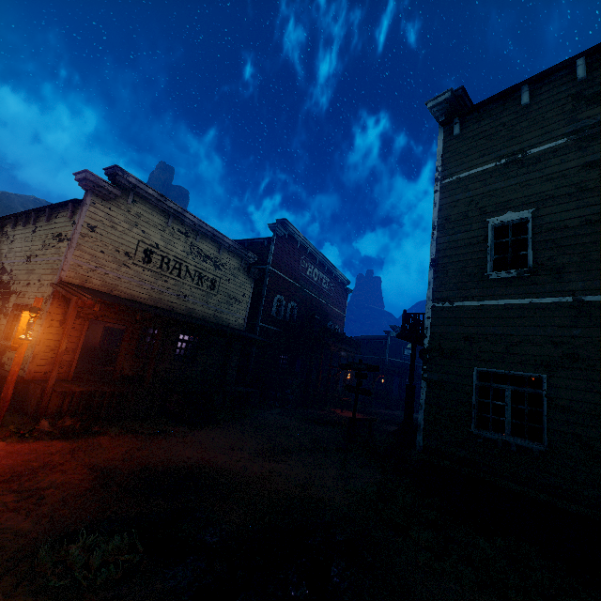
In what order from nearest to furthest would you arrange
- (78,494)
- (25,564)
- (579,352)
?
1. (25,564)
2. (78,494)
3. (579,352)

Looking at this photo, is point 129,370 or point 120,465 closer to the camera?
point 120,465

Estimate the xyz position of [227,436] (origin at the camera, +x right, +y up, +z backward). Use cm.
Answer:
(-252, -470, -1040)

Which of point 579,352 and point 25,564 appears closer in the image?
point 25,564

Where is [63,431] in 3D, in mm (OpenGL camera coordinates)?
(-6097, -3368, -7727)

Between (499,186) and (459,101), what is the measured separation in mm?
3998

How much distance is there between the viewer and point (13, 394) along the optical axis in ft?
31.8

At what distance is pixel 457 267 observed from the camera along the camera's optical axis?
8.44 meters

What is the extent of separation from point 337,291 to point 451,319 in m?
24.0

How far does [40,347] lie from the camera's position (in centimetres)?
970

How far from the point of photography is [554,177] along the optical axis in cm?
728

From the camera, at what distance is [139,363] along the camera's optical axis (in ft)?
41.7

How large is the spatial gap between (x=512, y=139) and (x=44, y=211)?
1656cm

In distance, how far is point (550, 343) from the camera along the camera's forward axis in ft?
21.5

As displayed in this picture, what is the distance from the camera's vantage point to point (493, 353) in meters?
7.29

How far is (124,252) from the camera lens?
12.0 meters

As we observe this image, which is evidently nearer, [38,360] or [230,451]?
[230,451]

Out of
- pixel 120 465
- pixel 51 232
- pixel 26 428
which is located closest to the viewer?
pixel 120 465

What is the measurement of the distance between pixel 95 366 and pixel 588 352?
19381 millimetres

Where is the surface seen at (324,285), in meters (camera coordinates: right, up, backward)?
(2.32, 1.41, -29.14)

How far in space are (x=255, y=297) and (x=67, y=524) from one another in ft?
54.8

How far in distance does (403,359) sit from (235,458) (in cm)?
3113

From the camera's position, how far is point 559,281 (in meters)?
6.70
